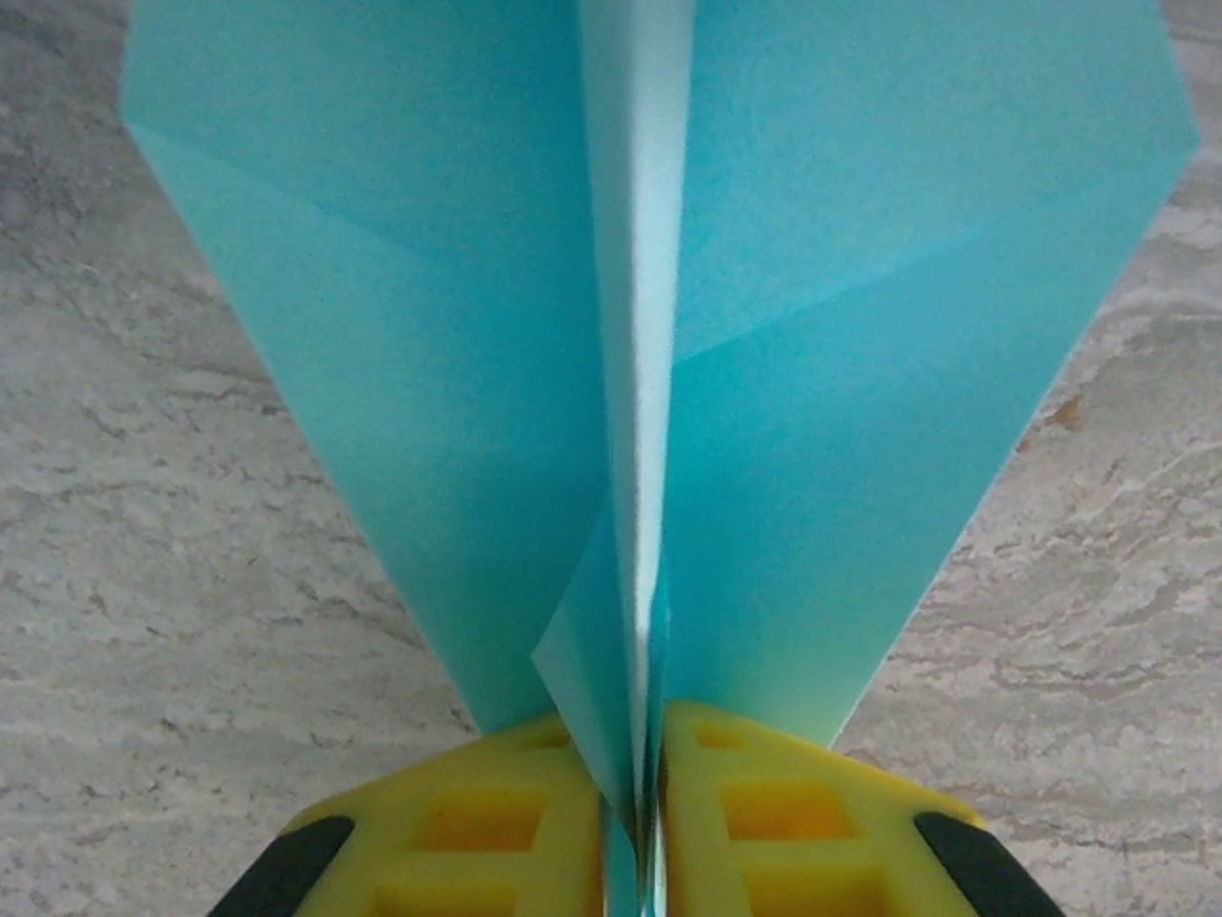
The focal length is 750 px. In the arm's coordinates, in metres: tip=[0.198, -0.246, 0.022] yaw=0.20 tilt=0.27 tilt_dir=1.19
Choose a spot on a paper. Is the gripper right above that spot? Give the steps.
Paper: at (690, 228)
Where the gripper would land: (630, 741)
Offset right in the picture: about 0.002 m
Offset up in the picture: about 0.060 m
Picture right, in the arm's axes = (cos(yaw), sin(yaw)) = (cos(0.20), sin(0.20)) = (0.980, 0.199)
Picture up, in the arm's axes = (-sin(yaw), cos(yaw)) = (-0.199, 0.980)
Move = offset right * picture right + offset up * picture up = 0.002 * (0.980, 0.199) + 0.060 * (-0.199, 0.980) = (-0.010, 0.059) m
Target = tip + move = (0.198, -0.246) + (-0.010, 0.059) = (0.188, -0.187) m
Distance to move = sqrt((-0.010)^2 + 0.059^2) = 0.060 m
Lined up (within 0.02 m)? 0.060 >= 0.02, so no
